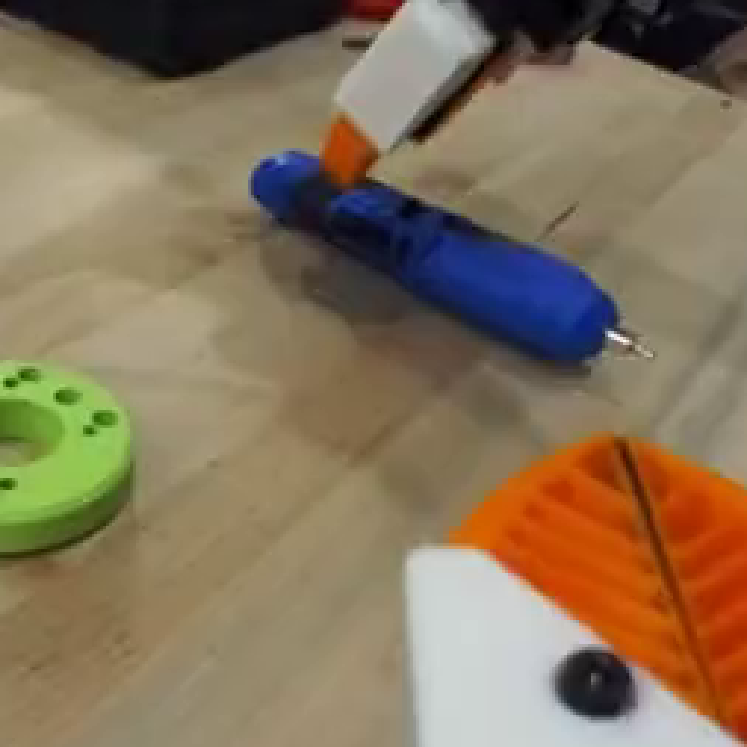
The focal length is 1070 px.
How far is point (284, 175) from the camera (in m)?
0.562
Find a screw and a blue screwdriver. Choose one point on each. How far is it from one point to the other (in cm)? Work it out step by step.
Screw: pixel (591, 674), depth ≈ 11.2 cm
Blue screwdriver: pixel (494, 281), depth ≈ 50.6 cm
Offset in the image plane ≈ 10.3 cm
Depth offset = 50.6 - 11.2 = 39.4 cm
Distance = sqrt(offset in the image plane^2 + depth offset^2) = sqrt(10.3^2 + 39.4^2) = 40.7 cm
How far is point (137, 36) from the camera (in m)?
0.696
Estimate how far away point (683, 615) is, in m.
0.135
